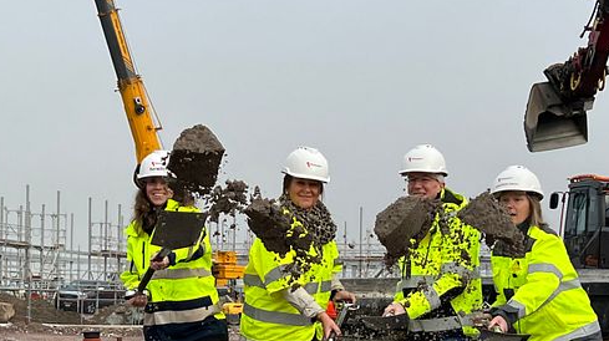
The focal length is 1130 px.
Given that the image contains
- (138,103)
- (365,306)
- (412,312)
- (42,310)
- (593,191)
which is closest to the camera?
(412,312)

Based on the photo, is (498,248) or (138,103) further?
(138,103)

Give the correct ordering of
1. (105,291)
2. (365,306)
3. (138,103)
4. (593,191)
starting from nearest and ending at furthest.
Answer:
(365,306)
(593,191)
(138,103)
(105,291)

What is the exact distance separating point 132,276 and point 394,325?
60.0 inches

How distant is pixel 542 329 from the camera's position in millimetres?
5865

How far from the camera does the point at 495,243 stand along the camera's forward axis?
601 centimetres

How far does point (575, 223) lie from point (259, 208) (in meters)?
8.09

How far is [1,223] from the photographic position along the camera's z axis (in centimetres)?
3516

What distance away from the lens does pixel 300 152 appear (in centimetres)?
582

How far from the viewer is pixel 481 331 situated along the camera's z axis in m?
5.88

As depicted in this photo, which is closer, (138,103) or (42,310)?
(138,103)

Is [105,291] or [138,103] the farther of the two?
[105,291]

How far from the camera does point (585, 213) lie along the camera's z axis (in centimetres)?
1306

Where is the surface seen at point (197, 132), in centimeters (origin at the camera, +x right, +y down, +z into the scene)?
(-60, -21, 634)

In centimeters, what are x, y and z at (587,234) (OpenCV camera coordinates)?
(326, 74, 1289)

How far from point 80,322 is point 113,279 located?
9.45 meters

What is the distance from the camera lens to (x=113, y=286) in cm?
3766

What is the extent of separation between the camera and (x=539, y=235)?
19.5 feet

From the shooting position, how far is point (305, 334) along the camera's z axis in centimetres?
584

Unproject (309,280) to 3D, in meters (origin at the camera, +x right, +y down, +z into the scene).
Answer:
(0.03, 0.57, 5.78)

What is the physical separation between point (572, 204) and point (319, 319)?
8491 millimetres

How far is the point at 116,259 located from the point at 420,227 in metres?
34.5

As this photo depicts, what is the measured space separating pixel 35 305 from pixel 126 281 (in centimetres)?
2522
